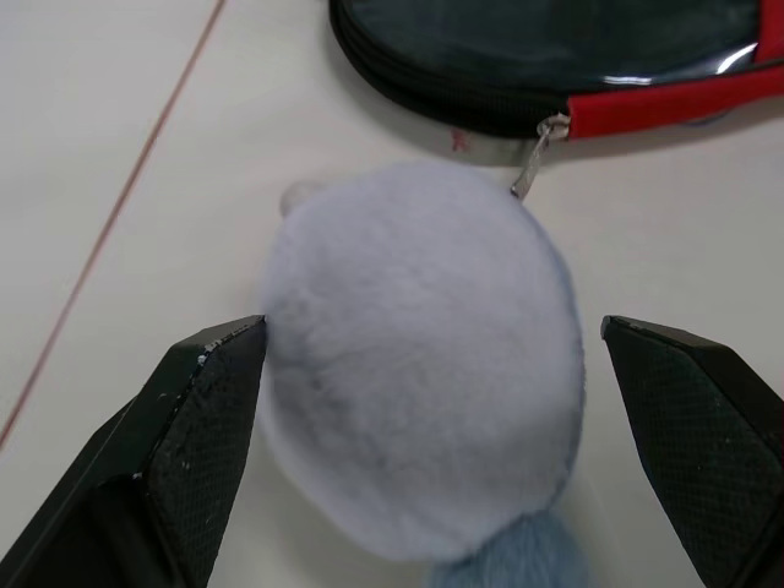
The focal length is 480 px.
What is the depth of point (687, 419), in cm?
7.2
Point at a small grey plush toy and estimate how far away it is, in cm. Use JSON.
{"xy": [420, 409], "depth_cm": 8.1}
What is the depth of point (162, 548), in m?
0.059
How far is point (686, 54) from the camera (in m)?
0.147
